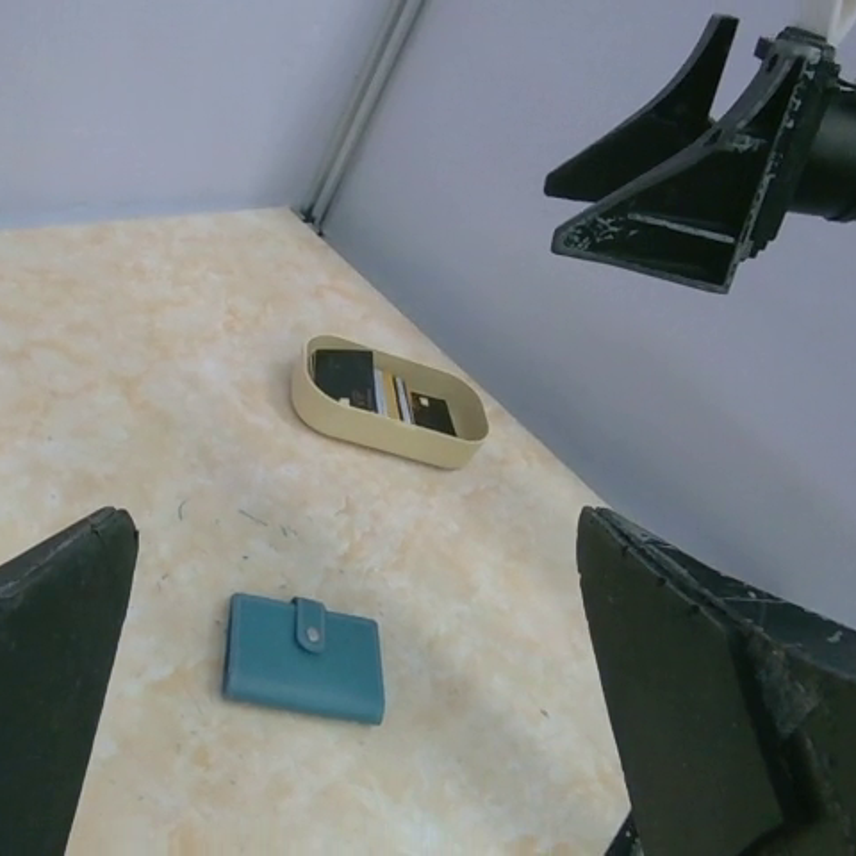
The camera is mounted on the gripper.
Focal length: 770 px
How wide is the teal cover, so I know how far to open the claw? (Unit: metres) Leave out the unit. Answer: 0.073
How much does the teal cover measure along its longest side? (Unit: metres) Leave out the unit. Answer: 0.104
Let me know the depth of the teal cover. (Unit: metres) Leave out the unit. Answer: 0.495
